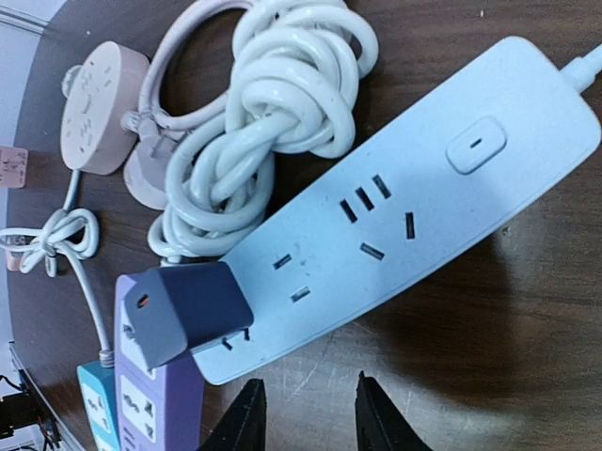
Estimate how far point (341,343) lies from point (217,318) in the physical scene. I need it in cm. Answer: 5.5 centimetres
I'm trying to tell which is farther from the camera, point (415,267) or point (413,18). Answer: Point (413,18)
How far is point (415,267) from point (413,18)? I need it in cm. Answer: 10.6 centimetres
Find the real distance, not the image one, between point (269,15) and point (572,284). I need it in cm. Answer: 14.4 centimetres
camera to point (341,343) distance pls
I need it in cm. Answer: 12.5 centimetres
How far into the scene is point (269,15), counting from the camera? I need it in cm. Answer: 9.6 centimetres
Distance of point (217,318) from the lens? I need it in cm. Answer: 9.6 centimetres
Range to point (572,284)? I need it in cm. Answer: 8.5 centimetres
